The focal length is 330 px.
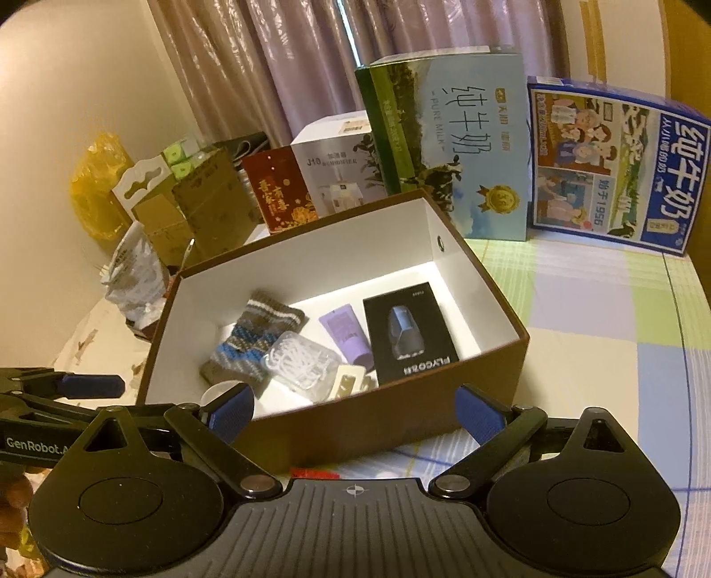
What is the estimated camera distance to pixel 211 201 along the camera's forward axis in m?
1.15

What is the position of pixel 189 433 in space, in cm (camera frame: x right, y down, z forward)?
(-4.2, 3.2, 7.2)

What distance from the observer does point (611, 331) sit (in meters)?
0.30

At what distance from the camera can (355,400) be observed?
8.60 inches

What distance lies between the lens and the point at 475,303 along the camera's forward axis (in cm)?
31.5

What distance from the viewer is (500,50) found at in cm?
28.0

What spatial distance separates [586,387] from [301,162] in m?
0.49

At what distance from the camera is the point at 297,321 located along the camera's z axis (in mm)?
429

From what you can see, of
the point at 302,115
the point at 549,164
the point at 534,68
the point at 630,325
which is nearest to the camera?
the point at 630,325

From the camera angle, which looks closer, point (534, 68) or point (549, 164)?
point (549, 164)

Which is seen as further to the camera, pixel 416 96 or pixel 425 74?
pixel 416 96

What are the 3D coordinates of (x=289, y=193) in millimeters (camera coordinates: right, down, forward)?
(-114, -197, 545)

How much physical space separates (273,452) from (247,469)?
226 mm

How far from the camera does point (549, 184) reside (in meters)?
0.39

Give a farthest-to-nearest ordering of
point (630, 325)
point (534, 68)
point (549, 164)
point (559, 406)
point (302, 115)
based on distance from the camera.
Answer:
point (302, 115) > point (534, 68) > point (549, 164) > point (630, 325) > point (559, 406)

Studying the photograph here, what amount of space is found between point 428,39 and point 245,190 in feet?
3.32

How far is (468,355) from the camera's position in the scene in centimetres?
34.1

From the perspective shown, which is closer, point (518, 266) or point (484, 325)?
point (484, 325)

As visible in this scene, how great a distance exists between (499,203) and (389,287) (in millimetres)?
194

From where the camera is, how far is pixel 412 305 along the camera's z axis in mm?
355

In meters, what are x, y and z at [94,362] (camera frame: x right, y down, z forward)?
(-1.029, 0.217, 1.000)

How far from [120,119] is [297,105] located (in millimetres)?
945

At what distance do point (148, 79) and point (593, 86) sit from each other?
196.7 cm
